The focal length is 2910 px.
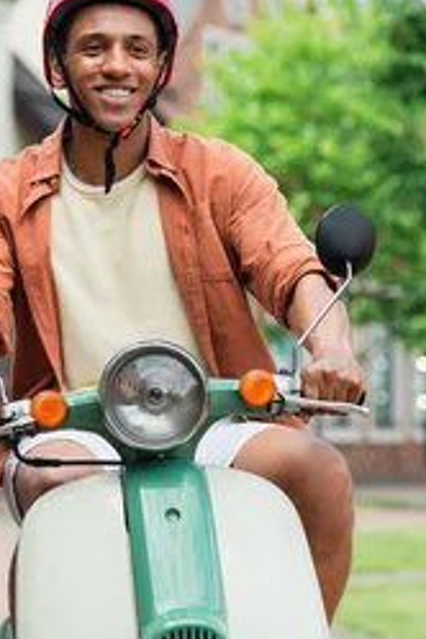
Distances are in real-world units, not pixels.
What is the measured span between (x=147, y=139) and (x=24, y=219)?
10.9 inches

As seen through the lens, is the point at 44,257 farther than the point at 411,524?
No

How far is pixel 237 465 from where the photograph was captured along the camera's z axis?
5.05 m

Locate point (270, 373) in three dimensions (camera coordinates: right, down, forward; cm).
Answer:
(10, 9, 493)

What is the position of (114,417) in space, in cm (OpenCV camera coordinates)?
(-16, 16, 475)

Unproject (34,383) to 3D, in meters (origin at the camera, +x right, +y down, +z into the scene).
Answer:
(-0.33, 0.12, 5.34)

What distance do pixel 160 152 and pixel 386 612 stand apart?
11.2 meters

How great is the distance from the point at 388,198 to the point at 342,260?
62.7ft

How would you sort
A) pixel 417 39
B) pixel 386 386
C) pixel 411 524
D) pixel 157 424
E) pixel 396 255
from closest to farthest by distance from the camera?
pixel 157 424 → pixel 417 39 → pixel 411 524 → pixel 396 255 → pixel 386 386

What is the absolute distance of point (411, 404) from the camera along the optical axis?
50541 millimetres

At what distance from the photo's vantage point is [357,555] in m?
22.6

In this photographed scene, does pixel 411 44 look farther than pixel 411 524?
No

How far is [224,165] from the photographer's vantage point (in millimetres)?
5341

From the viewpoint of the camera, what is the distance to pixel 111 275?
17.3 ft

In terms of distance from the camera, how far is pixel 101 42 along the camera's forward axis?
525 cm

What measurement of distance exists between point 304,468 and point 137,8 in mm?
895

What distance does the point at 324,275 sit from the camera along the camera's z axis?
5.19m

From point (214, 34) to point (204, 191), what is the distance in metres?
44.7

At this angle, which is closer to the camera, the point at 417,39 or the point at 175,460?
the point at 175,460

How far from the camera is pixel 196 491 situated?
4.84 m

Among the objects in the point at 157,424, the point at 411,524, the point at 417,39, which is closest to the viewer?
the point at 157,424

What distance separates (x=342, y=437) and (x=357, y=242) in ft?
144

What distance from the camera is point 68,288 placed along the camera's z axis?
527 centimetres
